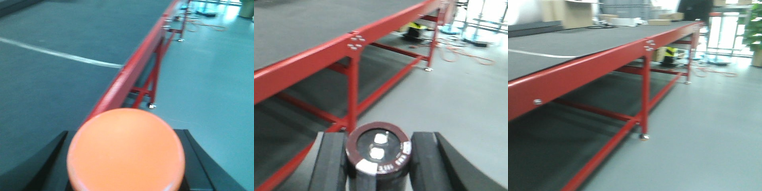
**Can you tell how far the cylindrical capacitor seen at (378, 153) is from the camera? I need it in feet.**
0.3 ft

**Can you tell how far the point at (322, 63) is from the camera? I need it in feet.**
3.0 ft

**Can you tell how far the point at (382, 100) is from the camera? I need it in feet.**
7.1 ft

